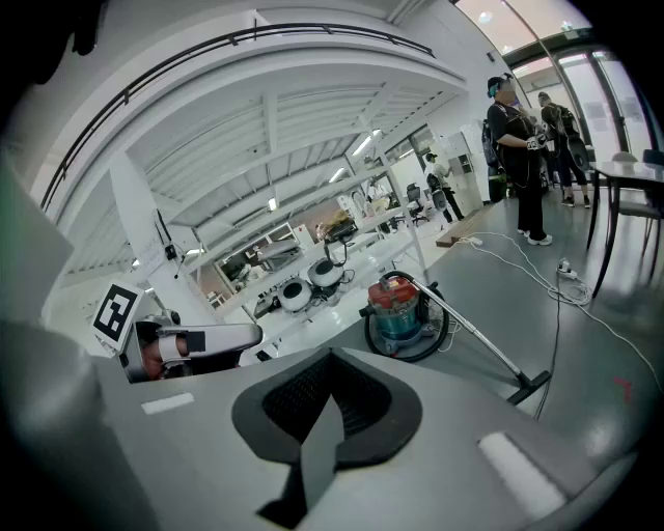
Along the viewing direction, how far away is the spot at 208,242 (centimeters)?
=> 445.0 centimeters
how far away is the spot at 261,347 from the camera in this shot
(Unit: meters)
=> 1.228 meters
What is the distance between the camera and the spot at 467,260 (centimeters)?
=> 132.0 centimeters
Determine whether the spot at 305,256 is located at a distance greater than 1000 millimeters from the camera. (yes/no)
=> Yes
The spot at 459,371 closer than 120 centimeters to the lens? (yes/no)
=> Yes
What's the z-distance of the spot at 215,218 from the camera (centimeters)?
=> 142.4 centimeters
